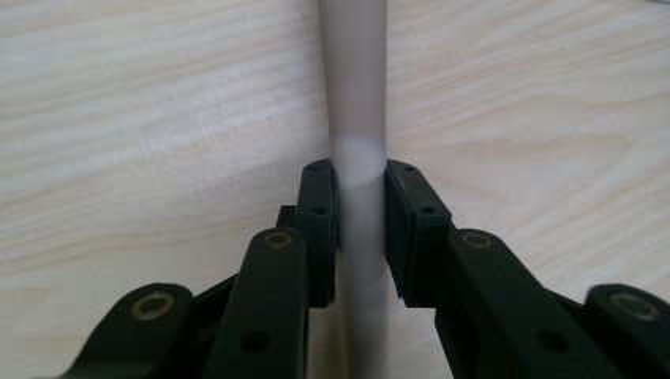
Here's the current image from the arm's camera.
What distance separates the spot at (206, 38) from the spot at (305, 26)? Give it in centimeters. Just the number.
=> 3.6
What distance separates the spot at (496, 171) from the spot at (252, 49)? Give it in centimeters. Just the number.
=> 9.8
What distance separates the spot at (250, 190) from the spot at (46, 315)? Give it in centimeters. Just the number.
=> 7.4
